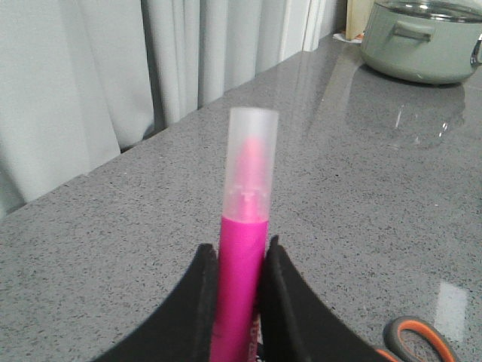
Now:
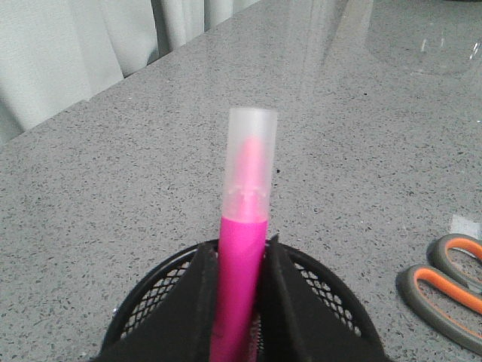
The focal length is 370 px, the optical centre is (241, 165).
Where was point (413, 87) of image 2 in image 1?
[380, 170]
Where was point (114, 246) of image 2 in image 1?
[100, 321]
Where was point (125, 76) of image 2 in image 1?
[122, 151]
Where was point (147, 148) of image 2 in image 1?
[136, 224]
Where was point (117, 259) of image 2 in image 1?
[102, 334]
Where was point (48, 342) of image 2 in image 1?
out of view
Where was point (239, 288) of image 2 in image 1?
moved
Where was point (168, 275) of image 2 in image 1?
moved
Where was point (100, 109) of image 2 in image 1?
[97, 184]
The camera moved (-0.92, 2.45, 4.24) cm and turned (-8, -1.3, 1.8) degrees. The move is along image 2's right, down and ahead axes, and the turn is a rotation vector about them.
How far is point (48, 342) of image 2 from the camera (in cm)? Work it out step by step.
Match in image 1: out of view, so can't triangulate
Depth by eye ≈ 21.1 cm
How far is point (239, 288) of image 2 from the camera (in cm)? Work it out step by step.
Match in image 1: it moved, so can't triangulate
Depth by eye ≈ 10.5 cm
